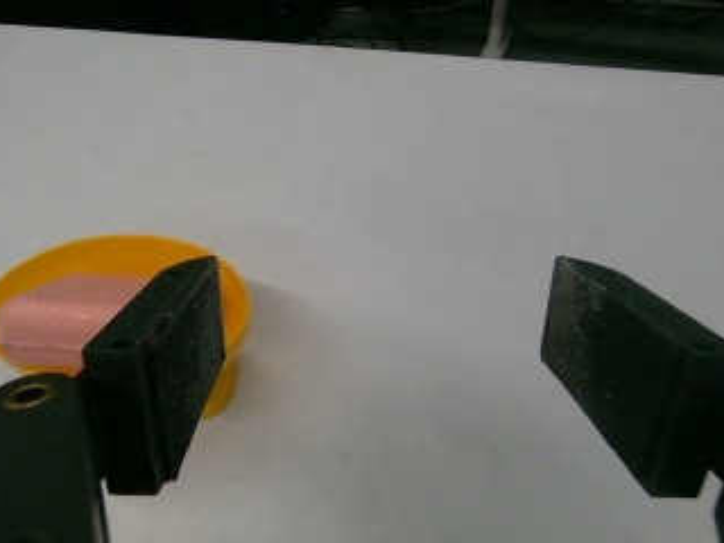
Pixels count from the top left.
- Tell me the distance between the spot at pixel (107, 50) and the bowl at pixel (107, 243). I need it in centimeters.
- About 32.5 centimeters, straight-line.
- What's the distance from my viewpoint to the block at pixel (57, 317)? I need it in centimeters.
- The block at pixel (57, 317) sits about 18.4 centimeters away.
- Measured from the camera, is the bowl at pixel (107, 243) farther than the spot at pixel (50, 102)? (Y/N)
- N
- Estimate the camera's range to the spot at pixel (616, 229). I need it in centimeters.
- Around 27.7 centimeters.
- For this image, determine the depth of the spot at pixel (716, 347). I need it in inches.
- Estimated at 2.7 inches.
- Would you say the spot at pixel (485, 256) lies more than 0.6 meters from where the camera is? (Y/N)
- N
